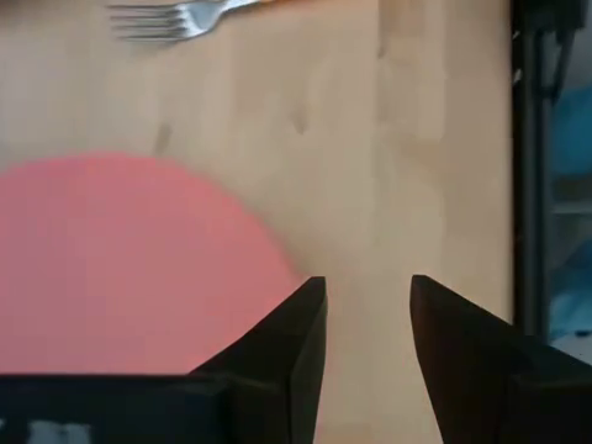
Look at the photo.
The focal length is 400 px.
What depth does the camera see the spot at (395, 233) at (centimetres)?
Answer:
approx. 26.7 centimetres
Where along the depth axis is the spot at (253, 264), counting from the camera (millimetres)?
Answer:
approx. 259 millimetres
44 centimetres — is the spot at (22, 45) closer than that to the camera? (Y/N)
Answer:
Y
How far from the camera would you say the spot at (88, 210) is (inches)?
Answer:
approx. 10.0 inches
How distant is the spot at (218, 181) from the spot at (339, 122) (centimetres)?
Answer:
approx. 9.0 centimetres
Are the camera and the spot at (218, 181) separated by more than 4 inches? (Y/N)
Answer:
Y
